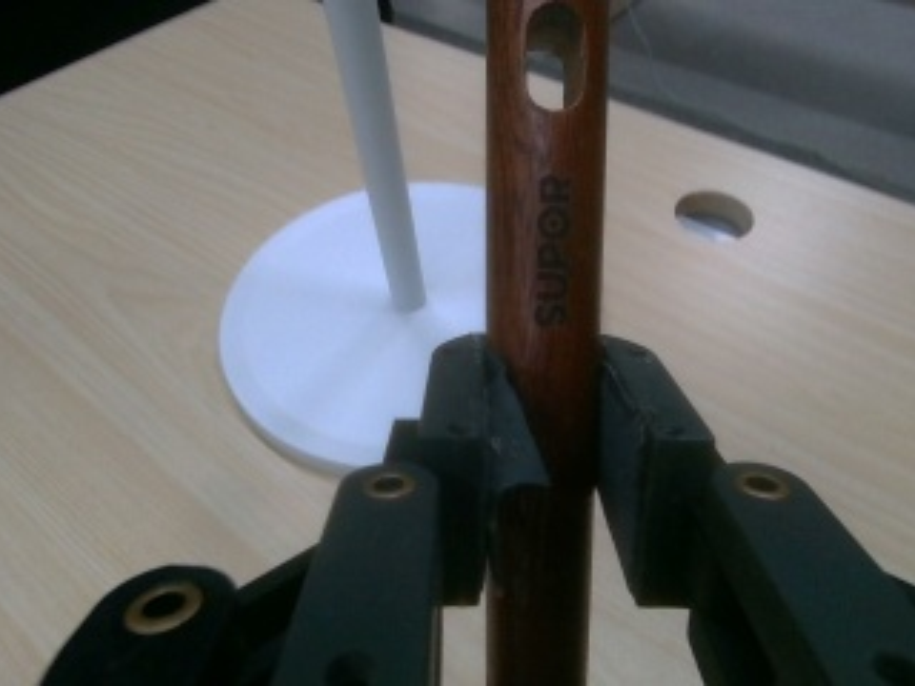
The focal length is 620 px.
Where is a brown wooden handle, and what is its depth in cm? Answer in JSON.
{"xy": [544, 138], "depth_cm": 9.0}
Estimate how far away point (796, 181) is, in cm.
42.2
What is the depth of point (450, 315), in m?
0.34
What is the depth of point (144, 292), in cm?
37.0
